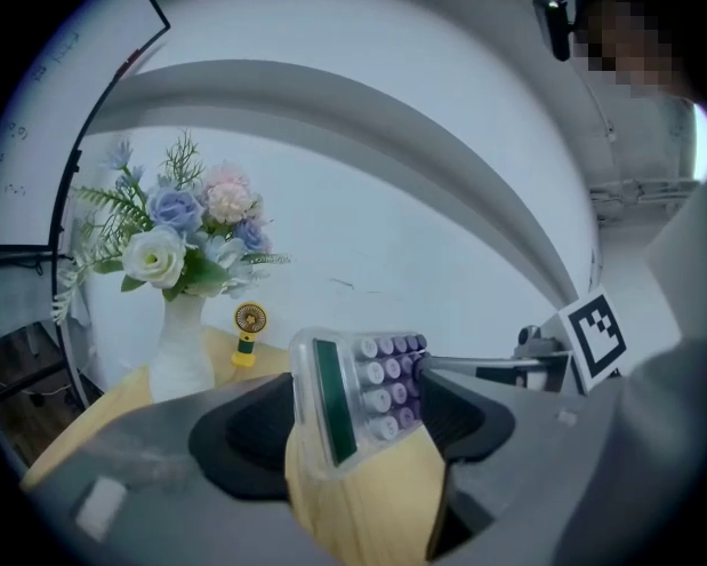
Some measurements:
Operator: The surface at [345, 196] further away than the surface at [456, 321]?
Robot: no
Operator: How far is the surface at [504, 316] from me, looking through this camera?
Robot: about 690 mm
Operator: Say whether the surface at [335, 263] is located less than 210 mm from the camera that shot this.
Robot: no
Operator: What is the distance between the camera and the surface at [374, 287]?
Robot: about 517 mm
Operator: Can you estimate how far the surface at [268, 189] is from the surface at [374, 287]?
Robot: about 416 mm
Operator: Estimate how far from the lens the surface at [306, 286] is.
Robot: about 473 mm
